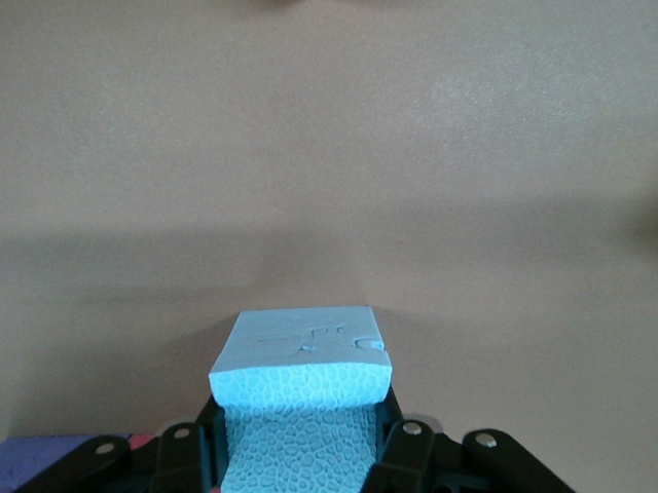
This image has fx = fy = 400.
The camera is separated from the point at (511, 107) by 172 millimetres.
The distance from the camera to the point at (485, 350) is 192 millimetres.
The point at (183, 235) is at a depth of 178 millimetres.
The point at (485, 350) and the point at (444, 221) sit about 67 millimetres from each other.
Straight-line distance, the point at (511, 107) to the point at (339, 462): 157 millimetres.
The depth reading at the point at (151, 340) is 187 millimetres.
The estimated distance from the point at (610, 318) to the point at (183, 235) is 205 millimetres.
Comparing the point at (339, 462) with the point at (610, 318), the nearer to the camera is the point at (339, 462).
